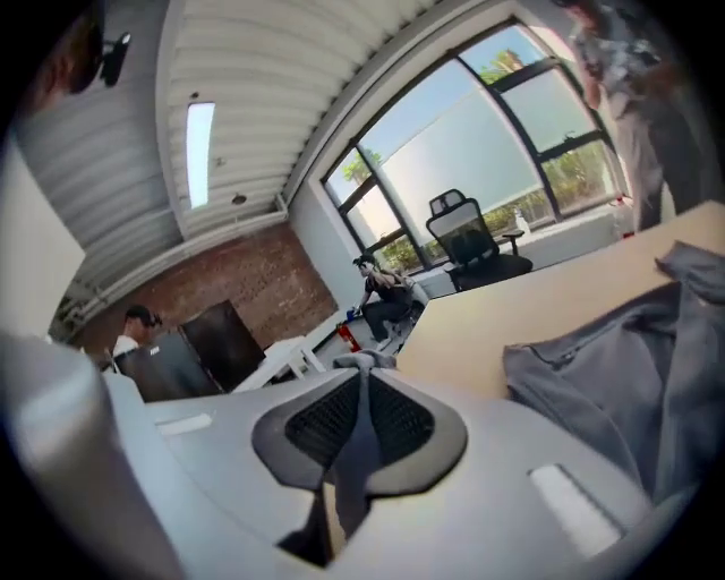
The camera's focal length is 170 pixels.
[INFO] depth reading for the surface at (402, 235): 2.30 m.
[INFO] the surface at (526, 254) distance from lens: 1.25 m.
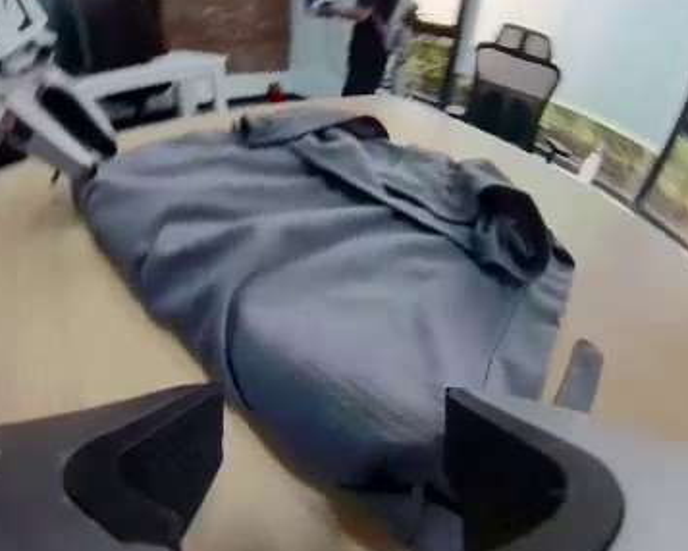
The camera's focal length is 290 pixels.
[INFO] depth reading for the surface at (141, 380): 0.14 m.
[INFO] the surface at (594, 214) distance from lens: 0.38 m.
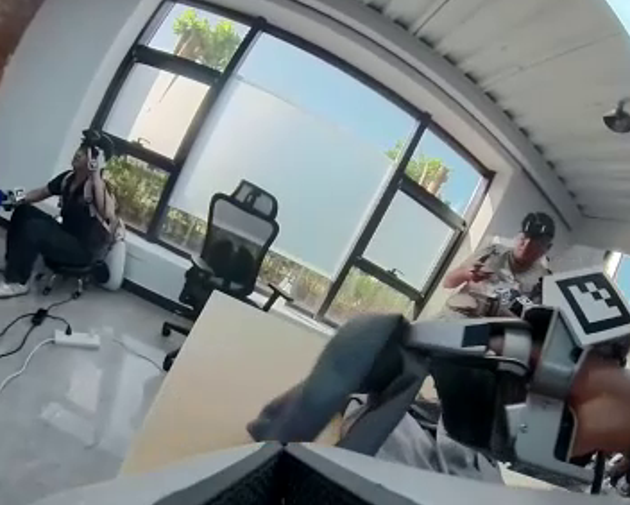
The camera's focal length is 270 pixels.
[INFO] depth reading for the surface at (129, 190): 2.03 m.
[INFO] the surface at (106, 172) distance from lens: 1.97 m.
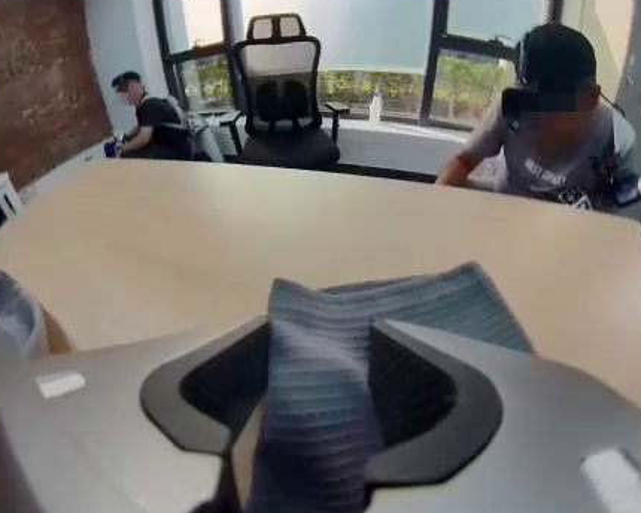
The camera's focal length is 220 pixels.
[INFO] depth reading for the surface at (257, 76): 0.99 m.
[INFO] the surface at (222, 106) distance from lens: 1.81 m.
